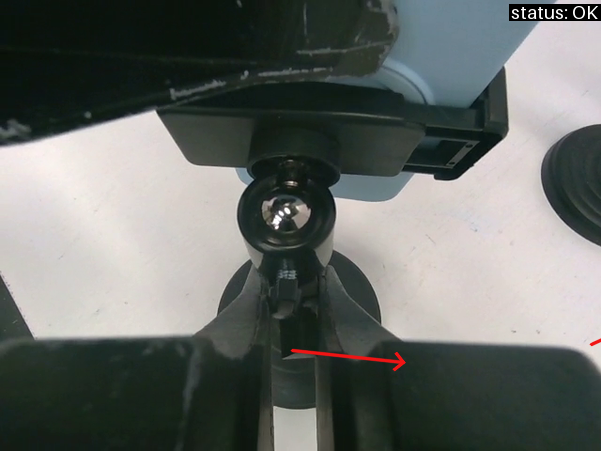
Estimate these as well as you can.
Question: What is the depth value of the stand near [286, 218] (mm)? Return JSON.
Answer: {"value_mm": 98}

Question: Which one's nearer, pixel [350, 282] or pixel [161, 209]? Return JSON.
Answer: {"value": "pixel [350, 282]"}

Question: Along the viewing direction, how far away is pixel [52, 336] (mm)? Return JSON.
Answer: {"value_mm": 257}

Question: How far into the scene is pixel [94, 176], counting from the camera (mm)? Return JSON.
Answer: {"value_mm": 309}

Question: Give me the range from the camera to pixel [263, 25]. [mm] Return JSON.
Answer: {"value_mm": 62}

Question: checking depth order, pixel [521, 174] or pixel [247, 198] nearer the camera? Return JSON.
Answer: {"value": "pixel [247, 198]"}

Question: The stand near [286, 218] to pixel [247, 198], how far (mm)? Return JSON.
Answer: {"value_mm": 12}

